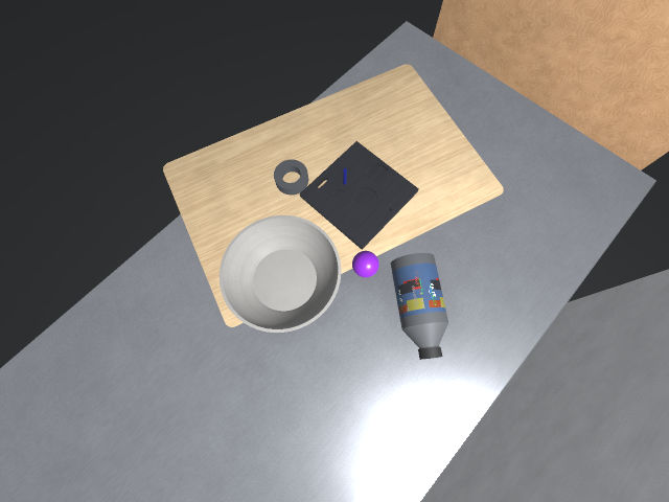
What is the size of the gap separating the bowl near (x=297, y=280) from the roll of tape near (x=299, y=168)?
7 centimeters
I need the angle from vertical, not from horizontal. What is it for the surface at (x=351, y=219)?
90°
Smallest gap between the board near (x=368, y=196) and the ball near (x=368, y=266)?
1 centimeter
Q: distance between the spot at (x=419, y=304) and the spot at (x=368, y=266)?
9 centimeters
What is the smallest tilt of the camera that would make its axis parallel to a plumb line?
19°
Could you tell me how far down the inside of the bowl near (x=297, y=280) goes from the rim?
5 centimeters
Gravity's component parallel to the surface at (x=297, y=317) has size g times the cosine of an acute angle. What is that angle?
38°
